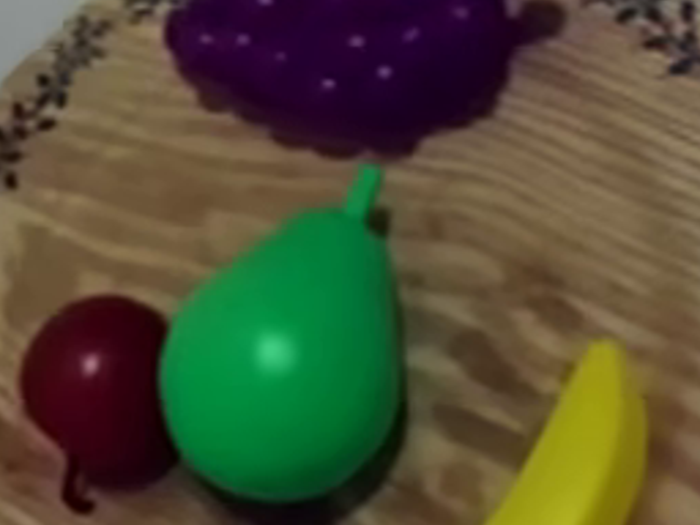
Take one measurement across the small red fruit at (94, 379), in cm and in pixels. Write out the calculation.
Actual span ≈ 5.7 cm
Edge pixels: (88, 299), (103, 487)
Span in the image = √((103 - 88)² + (487 - 299)²) = 189 px
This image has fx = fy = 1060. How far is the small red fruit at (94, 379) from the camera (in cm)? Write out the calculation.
Distance from the camera = focal length × actual span / span in the image = 1060 × 5.7 / 189 = 32.0 cm
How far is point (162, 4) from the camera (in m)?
0.380
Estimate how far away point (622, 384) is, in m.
0.274
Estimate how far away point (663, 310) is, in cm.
29.6
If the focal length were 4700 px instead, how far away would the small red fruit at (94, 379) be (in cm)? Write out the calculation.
Distance from the camera = focal length × actual span / span in the image = 4700 × 5.7 / 189 = 141.7 cm
